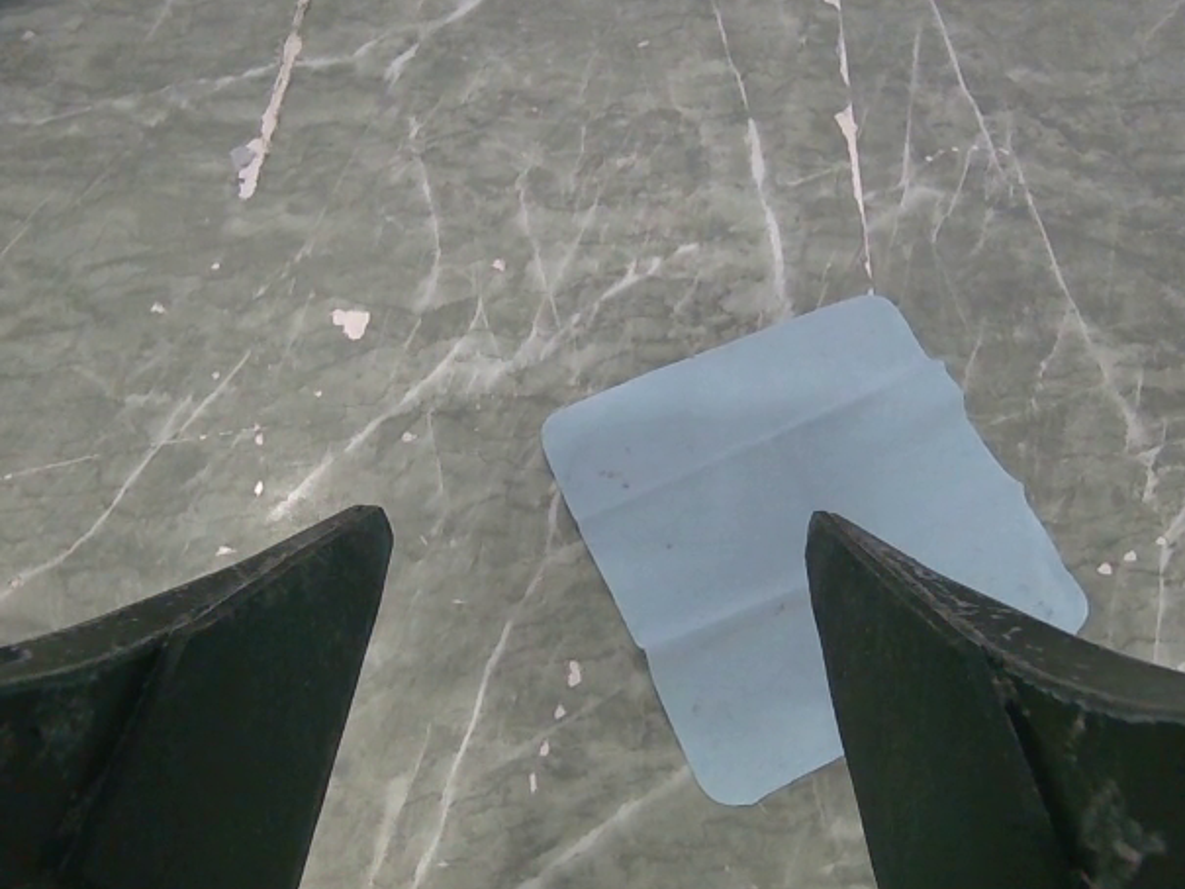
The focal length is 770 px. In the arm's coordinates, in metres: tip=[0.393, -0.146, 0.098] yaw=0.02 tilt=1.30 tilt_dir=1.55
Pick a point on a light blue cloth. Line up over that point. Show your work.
Light blue cloth: at (694, 470)
Spot straight below the gripper: (600, 620)
Error right in the picture ≈ 0.029 m
Error up in the picture ≈ 0.048 m
Picture right, in the arm's axes = (cos(yaw), sin(yaw)) = (cos(0.02), sin(0.02)) = (1.000, 0.020)
Picture up, in the arm's axes = (-sin(yaw), cos(yaw)) = (-0.020, 1.000)
Move = error right * picture right + error up * picture up = 0.029 * (1.000, 0.020) + 0.048 * (-0.020, 1.000) = (0.028, 0.049) m
Target = tip + move = (0.393, -0.146) + (0.028, 0.049) = (0.421, -0.097) m
Distance to move = sqrt(0.028^2 + 0.049^2) = 0.056 m
Lined up before the move (within 0.02 m)? 0.056 >= 0.02, so no
